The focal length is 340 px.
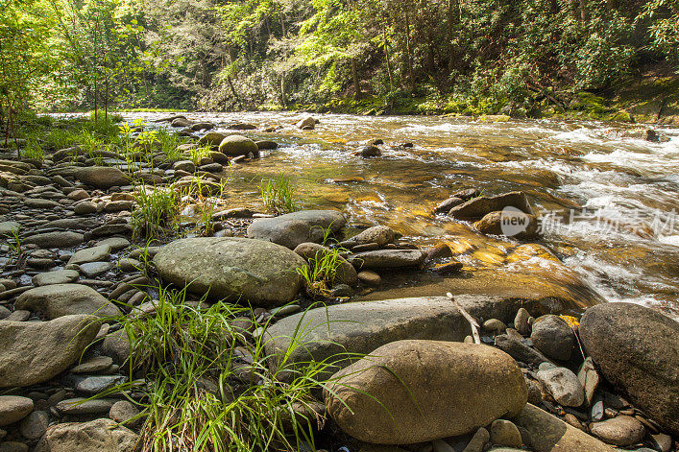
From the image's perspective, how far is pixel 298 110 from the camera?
2189 cm

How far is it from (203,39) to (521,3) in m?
23.2

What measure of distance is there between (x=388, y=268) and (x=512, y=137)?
8368 millimetres

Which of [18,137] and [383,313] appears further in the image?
[18,137]

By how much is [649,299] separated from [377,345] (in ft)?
8.63

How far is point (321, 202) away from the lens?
190 inches

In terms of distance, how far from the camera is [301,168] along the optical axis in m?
6.84

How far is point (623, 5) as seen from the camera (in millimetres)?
12821

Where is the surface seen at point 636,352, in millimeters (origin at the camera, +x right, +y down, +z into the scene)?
(1591, 680, 1874)

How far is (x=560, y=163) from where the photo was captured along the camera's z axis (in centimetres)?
706

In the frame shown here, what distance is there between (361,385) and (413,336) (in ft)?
2.14

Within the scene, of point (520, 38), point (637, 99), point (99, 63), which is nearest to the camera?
point (99, 63)

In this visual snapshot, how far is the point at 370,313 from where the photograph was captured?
6.82 ft

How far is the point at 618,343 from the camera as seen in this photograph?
1929mm

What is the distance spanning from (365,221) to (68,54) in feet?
19.0

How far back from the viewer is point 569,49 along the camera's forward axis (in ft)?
43.4

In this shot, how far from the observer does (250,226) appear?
3.51 meters

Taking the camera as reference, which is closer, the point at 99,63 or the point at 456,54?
the point at 99,63

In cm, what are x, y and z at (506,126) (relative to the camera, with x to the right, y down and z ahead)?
(561, -337, 1149)

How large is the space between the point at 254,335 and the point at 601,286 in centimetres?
311

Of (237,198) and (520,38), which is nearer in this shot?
(237,198)

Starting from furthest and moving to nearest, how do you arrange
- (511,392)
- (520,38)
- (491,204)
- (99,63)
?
(520,38), (99,63), (491,204), (511,392)

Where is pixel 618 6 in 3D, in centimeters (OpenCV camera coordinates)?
(1026, -813, 1266)
